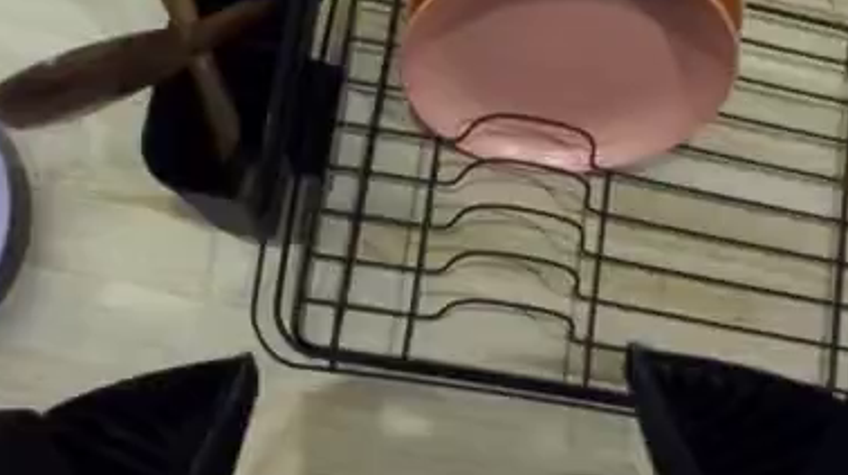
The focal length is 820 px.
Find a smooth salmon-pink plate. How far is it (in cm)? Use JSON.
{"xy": [570, 45], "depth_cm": 43.4}
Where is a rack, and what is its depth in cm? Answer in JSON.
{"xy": [467, 272], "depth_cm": 50.2}
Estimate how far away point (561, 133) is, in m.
0.494
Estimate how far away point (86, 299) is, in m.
0.469
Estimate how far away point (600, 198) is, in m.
0.522
